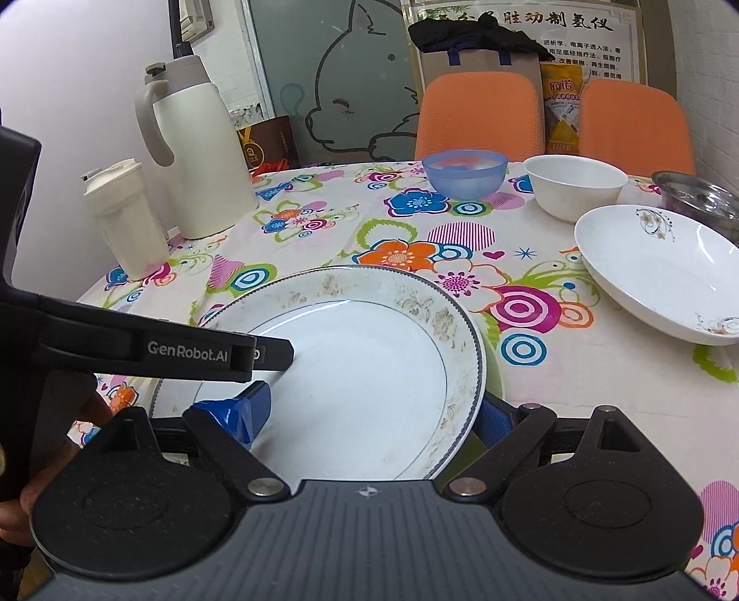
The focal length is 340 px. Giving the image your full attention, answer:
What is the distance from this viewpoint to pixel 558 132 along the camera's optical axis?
966 mm

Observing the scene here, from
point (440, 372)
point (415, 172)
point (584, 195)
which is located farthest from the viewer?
point (415, 172)

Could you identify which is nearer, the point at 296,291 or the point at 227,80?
the point at 296,291

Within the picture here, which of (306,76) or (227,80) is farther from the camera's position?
(227,80)

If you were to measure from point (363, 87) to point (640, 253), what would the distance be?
147.6 centimetres

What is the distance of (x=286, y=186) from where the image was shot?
20.96 inches

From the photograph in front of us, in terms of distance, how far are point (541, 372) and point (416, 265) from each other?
0.455 feet

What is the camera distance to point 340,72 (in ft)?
4.383

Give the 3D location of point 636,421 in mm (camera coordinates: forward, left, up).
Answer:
(127, -133, -60)

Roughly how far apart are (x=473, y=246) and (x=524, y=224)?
0.220ft

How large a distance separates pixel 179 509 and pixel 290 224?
0.386m

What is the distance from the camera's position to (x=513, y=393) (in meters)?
0.162

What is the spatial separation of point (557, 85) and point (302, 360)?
4.231 ft

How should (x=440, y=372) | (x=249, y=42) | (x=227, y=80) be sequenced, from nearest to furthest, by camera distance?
(x=440, y=372), (x=249, y=42), (x=227, y=80)

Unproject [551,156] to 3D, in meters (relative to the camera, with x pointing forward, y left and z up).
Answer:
(0.326, -0.204, 0.165)

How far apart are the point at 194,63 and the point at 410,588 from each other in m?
0.521

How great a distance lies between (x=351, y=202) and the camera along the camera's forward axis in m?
0.422

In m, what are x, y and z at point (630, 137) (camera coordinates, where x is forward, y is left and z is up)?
(0.629, -0.676, 0.431)

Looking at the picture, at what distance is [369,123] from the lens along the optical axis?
1454 mm

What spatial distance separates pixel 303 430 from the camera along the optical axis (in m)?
0.138

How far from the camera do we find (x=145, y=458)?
0.055 meters

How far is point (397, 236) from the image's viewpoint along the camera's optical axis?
1.061 feet

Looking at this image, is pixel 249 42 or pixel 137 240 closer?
pixel 137 240
